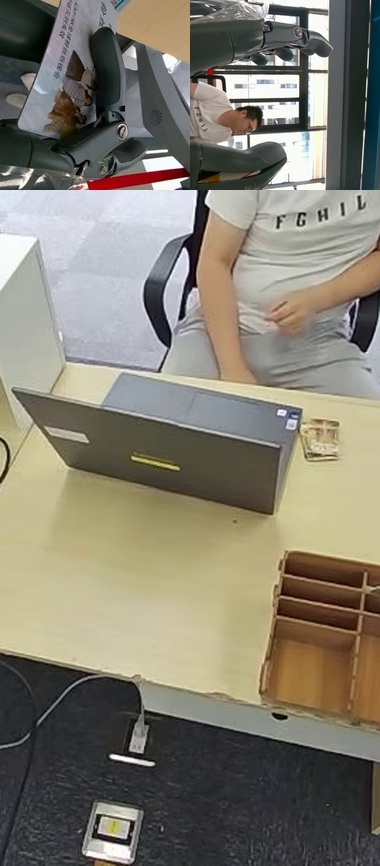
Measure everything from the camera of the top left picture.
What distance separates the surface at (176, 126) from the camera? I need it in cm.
115.0 cm

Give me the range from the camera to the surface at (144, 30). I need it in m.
0.286 m

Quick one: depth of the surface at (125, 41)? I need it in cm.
142.7 cm

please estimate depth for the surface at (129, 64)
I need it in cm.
157.0 cm

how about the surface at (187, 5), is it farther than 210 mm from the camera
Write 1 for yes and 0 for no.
1

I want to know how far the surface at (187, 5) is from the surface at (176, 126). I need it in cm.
96.6 cm

